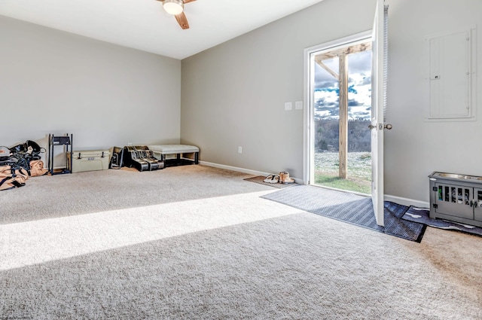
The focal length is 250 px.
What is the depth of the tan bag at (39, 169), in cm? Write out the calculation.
Opposite edges: (29, 170), (47, 170)
True span ~ 29.1 cm
Span in pixels = 47 - 29 = 18 px
Depth = focal length * true span / span in pixels = 250 * 29.1 / 18 = 404.2 cm
